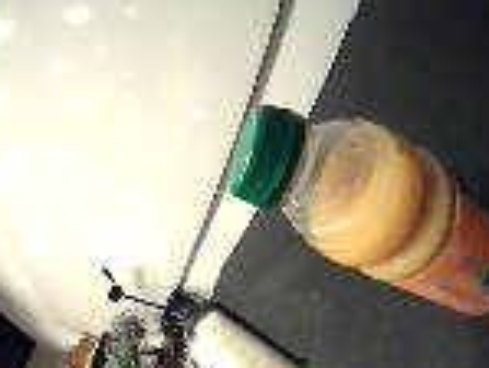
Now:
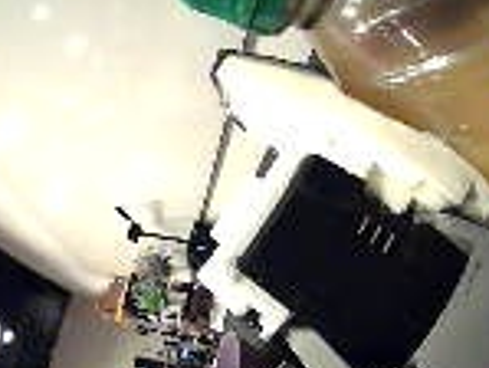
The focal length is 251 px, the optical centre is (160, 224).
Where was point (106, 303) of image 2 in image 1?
[73, 359]
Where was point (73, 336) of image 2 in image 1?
out of view
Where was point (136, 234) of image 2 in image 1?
[116, 295]
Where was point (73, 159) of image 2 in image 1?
[70, 217]
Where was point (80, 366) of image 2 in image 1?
out of view
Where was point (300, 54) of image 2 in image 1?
hidden
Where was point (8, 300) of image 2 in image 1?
out of view
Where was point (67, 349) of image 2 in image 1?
out of view
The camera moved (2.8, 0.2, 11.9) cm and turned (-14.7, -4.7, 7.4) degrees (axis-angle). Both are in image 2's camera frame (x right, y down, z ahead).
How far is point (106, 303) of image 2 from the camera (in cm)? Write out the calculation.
Match in image 1: (73, 359)
Lens distortion: too large to triangulate
Depth by eye: about 270.7 cm
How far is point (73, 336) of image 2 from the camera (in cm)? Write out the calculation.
Match in image 1: out of view, so can't triangulate
Depth by eye: about 616.5 cm
